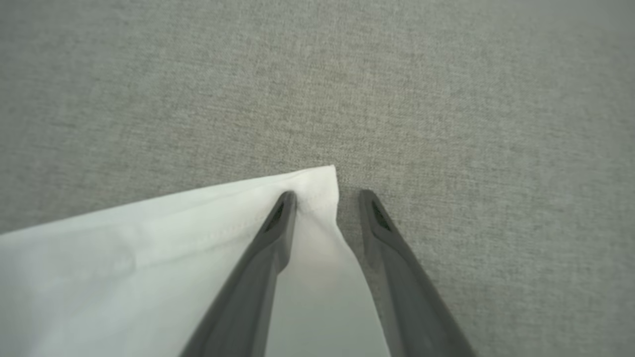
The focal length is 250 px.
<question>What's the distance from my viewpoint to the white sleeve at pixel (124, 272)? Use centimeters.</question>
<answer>8.5 centimeters</answer>
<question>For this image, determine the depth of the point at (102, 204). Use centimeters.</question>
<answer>8.5 centimeters</answer>
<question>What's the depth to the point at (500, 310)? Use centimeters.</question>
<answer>9.3 centimeters</answer>
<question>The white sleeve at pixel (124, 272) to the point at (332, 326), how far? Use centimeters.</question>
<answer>7.7 centimeters</answer>
